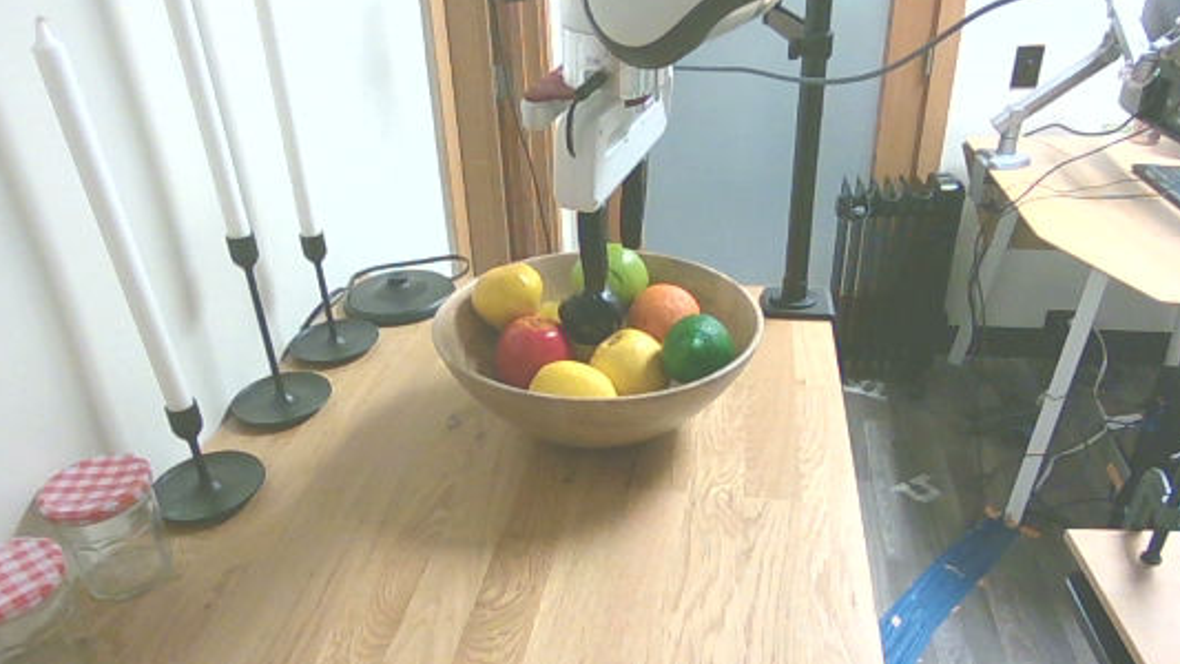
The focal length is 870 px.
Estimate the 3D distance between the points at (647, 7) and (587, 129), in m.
0.133
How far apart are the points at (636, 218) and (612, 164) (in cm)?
13.7
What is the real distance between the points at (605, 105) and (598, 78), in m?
0.023
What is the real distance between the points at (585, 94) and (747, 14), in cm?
12.8
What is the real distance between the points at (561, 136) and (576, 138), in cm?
1.5
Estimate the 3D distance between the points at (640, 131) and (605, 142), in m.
0.089
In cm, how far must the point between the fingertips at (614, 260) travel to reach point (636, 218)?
4.9
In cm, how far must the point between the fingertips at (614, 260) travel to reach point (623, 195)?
6.2
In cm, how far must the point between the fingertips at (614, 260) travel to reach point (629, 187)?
7.0
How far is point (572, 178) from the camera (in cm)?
68.1
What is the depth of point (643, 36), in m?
0.553
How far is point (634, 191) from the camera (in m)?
0.823
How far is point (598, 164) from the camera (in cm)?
67.8
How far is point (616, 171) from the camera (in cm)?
72.0
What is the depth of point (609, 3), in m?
0.551
